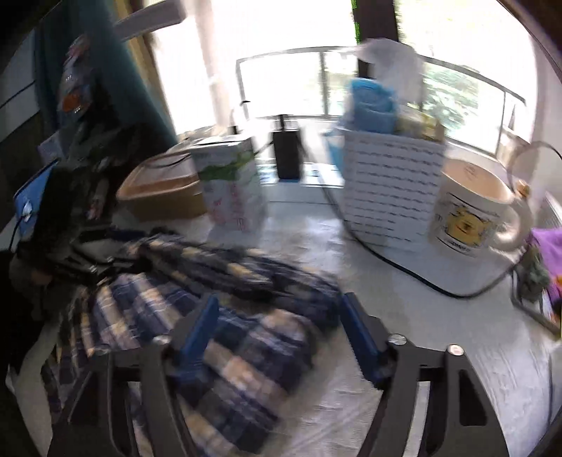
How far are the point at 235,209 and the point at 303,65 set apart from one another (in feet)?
5.787

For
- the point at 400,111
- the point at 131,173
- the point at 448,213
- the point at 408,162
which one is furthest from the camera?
the point at 131,173

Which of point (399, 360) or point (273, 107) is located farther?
point (273, 107)

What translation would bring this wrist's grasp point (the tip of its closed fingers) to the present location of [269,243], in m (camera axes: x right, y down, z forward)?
(-0.011, -0.034, 0.099)

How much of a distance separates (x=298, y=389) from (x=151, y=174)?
0.320 meters

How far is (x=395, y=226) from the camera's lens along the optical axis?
17.2cm

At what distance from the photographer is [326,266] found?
0.637 feet

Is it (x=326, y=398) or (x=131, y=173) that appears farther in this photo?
(x=131, y=173)

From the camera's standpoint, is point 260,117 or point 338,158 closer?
point 338,158

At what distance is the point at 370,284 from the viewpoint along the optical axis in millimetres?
171

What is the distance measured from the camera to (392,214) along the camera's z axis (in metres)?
0.168

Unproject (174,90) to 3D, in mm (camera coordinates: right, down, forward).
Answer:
(-840, -1221, 1294)

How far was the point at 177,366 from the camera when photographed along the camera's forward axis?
0.198ft

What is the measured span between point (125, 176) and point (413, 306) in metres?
0.461

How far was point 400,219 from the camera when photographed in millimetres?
166

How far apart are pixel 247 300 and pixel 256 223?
101mm

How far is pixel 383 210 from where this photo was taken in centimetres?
16.9

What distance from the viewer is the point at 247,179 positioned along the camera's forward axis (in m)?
0.199

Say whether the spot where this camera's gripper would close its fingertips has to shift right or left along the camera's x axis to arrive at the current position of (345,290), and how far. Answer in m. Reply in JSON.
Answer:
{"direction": "right", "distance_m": 0.055}

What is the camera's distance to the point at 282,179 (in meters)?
0.270

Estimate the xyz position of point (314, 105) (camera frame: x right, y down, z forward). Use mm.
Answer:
(301, -1130, 1550)

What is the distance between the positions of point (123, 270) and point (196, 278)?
86 millimetres

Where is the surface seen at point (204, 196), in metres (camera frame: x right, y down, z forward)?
(-0.082, -0.049, 0.227)

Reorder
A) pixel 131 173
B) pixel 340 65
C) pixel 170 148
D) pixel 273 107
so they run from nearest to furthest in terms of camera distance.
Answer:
pixel 131 173, pixel 170 148, pixel 340 65, pixel 273 107

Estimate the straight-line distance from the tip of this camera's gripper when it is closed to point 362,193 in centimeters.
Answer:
11.2

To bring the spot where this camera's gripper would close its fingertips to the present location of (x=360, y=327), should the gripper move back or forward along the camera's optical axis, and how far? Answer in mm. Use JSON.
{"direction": "back", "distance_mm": 48}
